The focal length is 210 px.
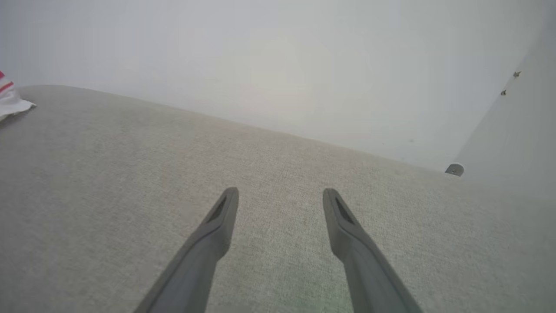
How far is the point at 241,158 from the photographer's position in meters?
0.252

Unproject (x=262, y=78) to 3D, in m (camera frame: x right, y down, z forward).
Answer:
(-0.032, -0.173, 0.479)

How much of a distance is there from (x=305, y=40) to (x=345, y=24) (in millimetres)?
78

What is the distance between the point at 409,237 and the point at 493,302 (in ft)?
0.221

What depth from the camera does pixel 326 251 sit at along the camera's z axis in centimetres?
16.5

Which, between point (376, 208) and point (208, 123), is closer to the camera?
point (376, 208)

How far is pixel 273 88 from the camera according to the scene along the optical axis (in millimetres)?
486

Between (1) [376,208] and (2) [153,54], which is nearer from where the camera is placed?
(1) [376,208]

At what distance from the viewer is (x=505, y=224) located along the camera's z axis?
8.48 inches

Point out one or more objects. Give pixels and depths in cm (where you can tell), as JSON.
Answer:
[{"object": "pale wall", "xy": [278, 64], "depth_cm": 45.6}, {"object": "small metal fitting", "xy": [454, 170]}]

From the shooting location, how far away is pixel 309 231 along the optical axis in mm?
177

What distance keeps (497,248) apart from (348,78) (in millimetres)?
349

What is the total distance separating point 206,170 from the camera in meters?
0.226

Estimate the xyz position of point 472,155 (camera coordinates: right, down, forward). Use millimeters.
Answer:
(470, -3, 504)

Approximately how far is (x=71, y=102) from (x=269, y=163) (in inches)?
14.73

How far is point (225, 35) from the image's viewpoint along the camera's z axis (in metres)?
0.451

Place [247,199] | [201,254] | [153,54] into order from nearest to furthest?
1. [201,254]
2. [247,199]
3. [153,54]

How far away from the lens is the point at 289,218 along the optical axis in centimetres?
18.6
